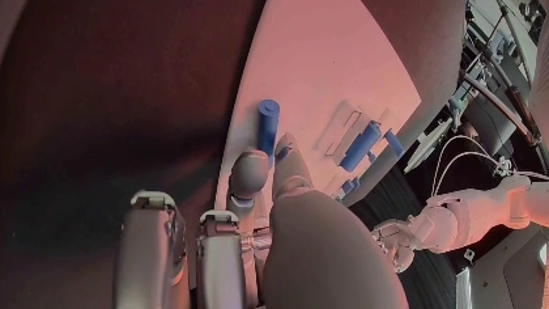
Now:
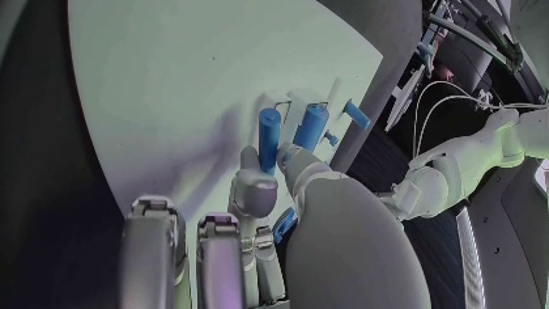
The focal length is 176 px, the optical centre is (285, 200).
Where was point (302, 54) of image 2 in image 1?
[373, 81]
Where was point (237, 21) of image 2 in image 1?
[350, 43]
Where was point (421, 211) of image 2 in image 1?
[431, 243]
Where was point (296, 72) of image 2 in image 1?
[365, 92]
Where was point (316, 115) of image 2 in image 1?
[373, 131]
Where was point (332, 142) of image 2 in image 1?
[370, 159]
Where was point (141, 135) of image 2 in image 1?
[273, 85]
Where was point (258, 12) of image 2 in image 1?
[362, 42]
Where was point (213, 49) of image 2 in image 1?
[333, 54]
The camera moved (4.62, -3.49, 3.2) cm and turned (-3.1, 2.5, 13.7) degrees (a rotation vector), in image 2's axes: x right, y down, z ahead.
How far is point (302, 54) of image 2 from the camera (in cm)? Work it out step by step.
In image 1: (373, 81)
Lens distortion: too large to triangulate
Depth by eye ≈ 12.4 cm
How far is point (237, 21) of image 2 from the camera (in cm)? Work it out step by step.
In image 1: (350, 43)
Lens distortion: too large to triangulate
Depth by eye ≈ 7.3 cm
